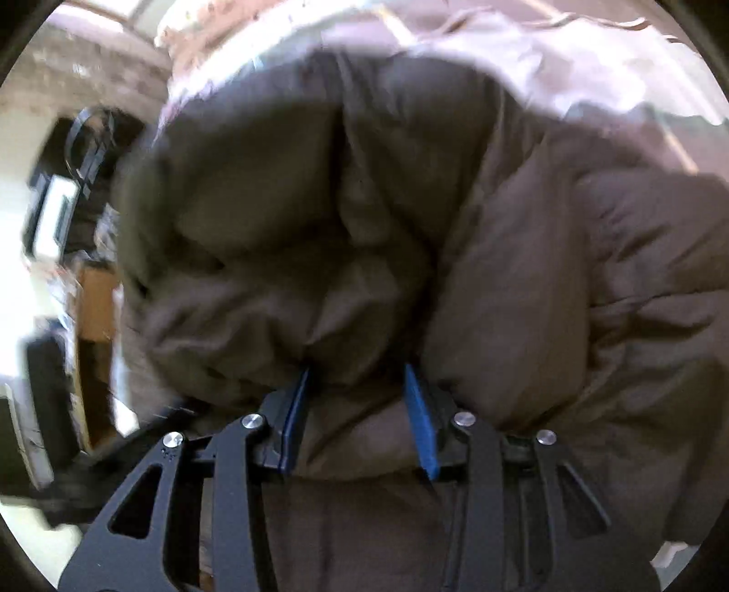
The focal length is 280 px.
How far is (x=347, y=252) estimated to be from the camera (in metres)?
0.108

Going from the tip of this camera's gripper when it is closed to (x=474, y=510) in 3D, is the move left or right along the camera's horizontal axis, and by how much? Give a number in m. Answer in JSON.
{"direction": "right", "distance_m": 0.024}

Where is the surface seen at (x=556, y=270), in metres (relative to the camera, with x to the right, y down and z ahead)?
(0.071, -0.010, 0.084)

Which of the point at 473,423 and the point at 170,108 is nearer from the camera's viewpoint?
the point at 473,423

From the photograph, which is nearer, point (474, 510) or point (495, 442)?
point (474, 510)

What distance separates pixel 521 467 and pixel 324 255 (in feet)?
0.332

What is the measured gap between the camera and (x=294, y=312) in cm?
10.2

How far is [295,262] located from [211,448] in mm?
73

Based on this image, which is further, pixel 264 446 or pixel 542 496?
pixel 264 446

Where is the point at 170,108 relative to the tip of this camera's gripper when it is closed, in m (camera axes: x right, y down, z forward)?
(-0.571, -0.610, 0.419)

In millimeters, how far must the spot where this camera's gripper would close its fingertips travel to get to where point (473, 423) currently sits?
63

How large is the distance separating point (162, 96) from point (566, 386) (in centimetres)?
163.4

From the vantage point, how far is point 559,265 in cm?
8.4

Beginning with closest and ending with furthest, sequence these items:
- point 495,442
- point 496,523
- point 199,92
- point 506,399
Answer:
point 496,523 < point 495,442 < point 506,399 < point 199,92

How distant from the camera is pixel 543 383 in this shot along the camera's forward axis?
0.084 metres

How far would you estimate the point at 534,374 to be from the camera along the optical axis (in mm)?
85

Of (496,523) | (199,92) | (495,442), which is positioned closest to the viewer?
(496,523)

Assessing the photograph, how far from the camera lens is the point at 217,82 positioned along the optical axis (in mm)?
401

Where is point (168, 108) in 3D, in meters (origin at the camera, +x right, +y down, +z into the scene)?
(-0.599, -0.597, 0.565)

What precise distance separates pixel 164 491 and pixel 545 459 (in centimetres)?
10.0

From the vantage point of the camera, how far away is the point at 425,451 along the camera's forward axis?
7.4cm

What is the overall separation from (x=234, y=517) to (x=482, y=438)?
0.067m

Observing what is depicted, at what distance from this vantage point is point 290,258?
106 mm

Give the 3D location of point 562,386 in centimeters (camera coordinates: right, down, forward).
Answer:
(7.7, 3.3, 8.4)

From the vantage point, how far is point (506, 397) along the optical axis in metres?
0.089

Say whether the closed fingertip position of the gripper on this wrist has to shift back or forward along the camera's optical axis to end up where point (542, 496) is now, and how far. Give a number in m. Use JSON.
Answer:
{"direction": "back", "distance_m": 0.083}

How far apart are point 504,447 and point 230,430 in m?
0.080
